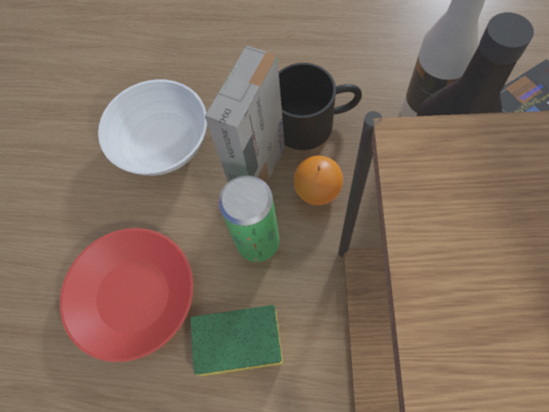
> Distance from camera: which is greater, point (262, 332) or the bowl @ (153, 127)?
Farther: the bowl @ (153, 127)
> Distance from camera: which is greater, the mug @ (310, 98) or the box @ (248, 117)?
Farther: the mug
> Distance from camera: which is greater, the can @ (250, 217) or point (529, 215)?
Farther: the can @ (250, 217)
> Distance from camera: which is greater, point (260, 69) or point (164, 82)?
Farther: point (164, 82)
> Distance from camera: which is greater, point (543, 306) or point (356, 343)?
Farther: point (356, 343)
